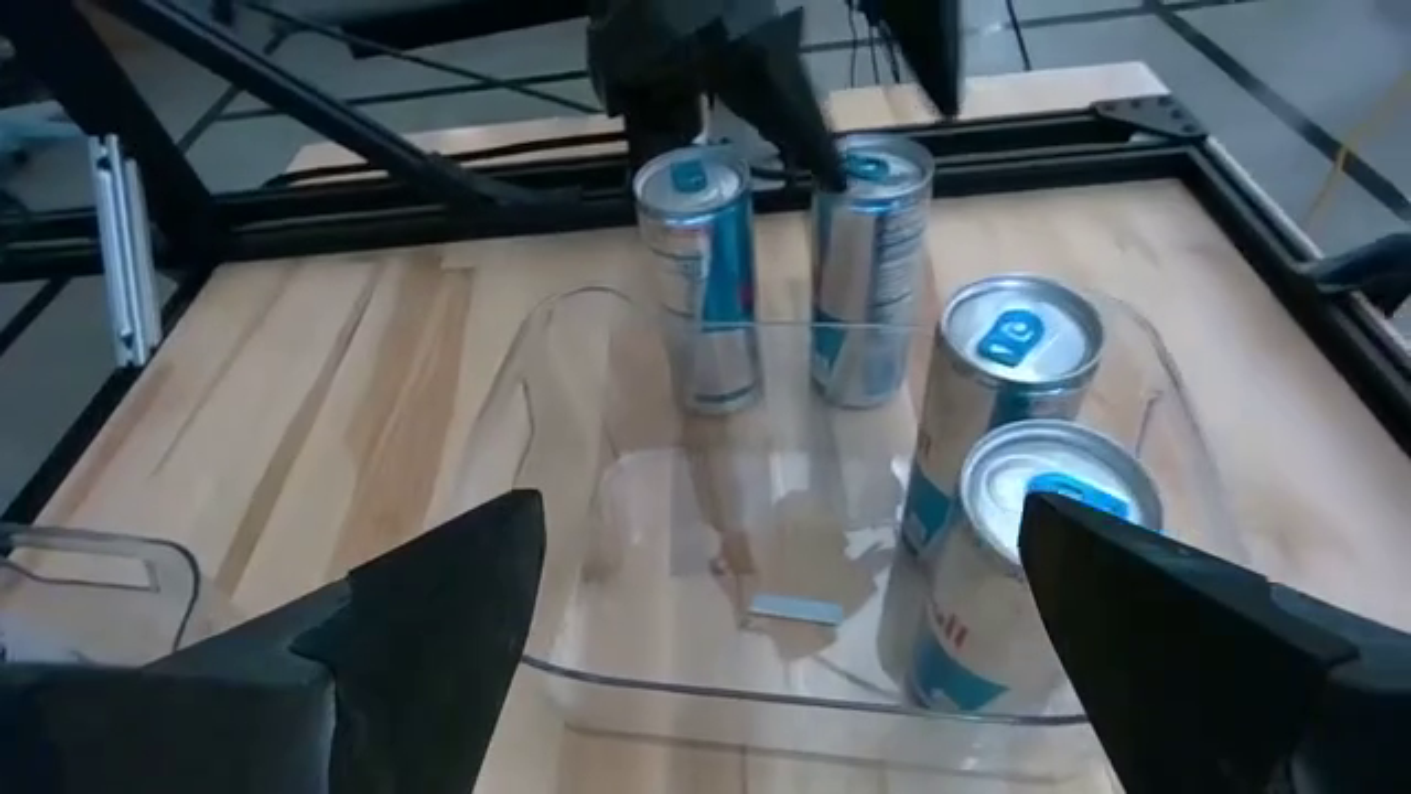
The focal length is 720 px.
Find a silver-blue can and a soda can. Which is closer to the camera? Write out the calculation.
Silver-blue can: at (869, 219), depth ~ 30.8 cm
Soda can: at (986, 669), depth ~ 21.9 cm
Compare the depths: 21.9 < 30.8
Closer to the camera: soda can
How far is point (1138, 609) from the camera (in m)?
0.080
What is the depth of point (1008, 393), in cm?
22.6
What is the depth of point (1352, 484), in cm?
33.7
